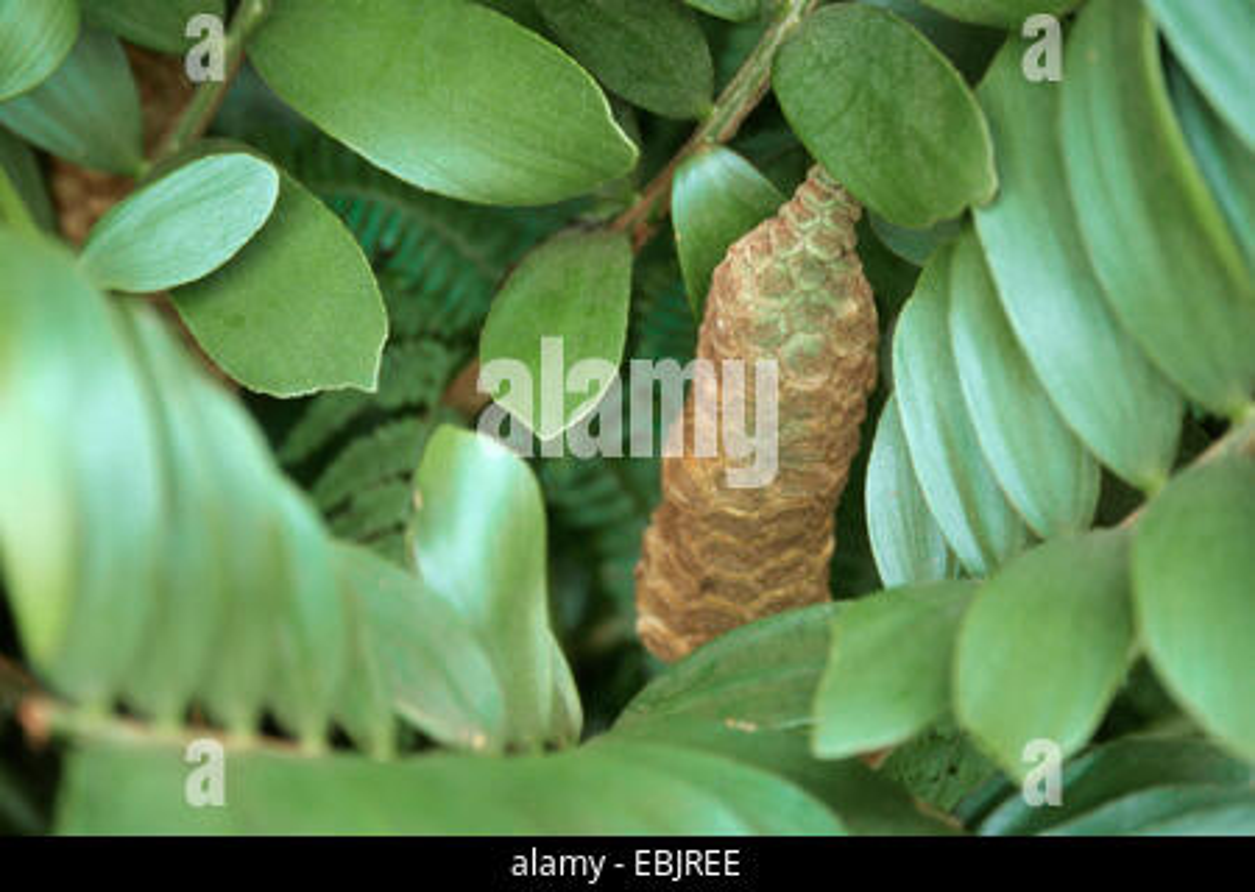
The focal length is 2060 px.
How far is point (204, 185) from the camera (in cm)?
58.3
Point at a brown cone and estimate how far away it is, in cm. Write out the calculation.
Pixel: (815, 430)
Endpoints: (676, 659), (832, 185)
Size in pixels = √((832 - 676)² + (659 - 185)²) = 499 px
True size ≈ 14.8 cm
Depth = focal length × true size / size in pixels = 2060 × 14.8 / 499 = 61.1 cm
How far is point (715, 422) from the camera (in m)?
0.611
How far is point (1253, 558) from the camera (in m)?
0.473
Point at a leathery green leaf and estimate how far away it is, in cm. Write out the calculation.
Pixel: (1066, 291)
Endpoints: (988, 79), (1139, 486)
Size in pixels = √((1139 - 988)² + (486 - 79)²) = 434 px
True size ≈ 11.3 cm
Depth = focal length × true size / size in pixels = 2060 × 11.3 / 434 = 53.6 cm
